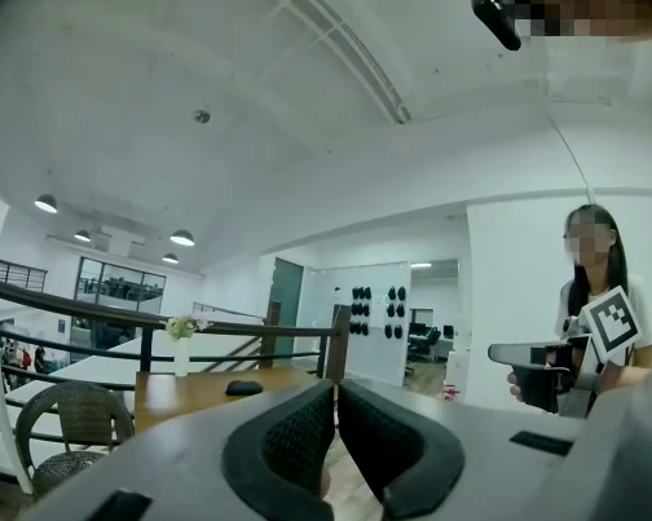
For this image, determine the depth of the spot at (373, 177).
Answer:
approximately 209.6 cm
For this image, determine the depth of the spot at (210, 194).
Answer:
approximately 388.9 cm
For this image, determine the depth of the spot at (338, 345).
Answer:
approximately 188.2 cm
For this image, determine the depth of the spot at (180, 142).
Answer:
approximately 257.1 cm
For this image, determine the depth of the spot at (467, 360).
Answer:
approximately 174.9 cm
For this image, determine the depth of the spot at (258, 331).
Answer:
approximately 126.4 cm
